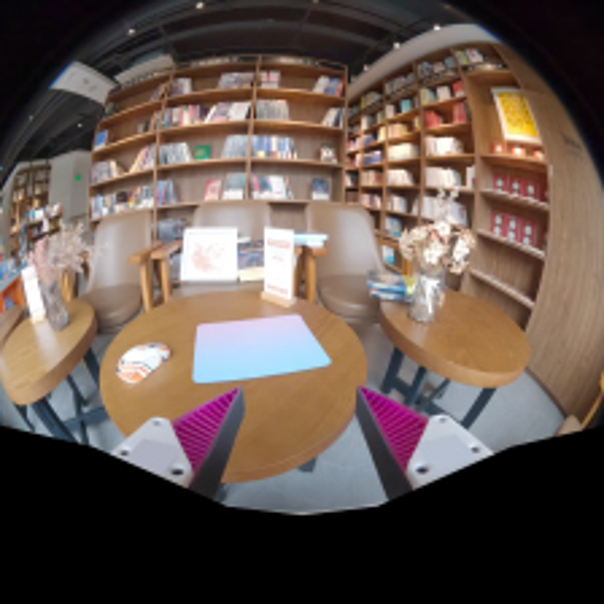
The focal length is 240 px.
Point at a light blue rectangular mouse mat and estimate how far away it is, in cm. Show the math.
Position in the image: (262, 346)
Edges: (195, 355), (316, 342)
Span in the image = √((316 - 195)² + (355 - 342)²) = 122 px
Actual span ≈ 25.4 cm
Depth = focal length · actual span / span in the image = 240 · 25.4 / 122 = 50.0 cm
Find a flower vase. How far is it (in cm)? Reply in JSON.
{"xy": [427, 276], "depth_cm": 56.5}
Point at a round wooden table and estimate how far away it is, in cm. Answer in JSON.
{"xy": [303, 411], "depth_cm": 33.2}
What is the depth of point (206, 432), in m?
0.095
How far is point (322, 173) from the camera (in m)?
2.123
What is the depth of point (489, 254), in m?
1.604
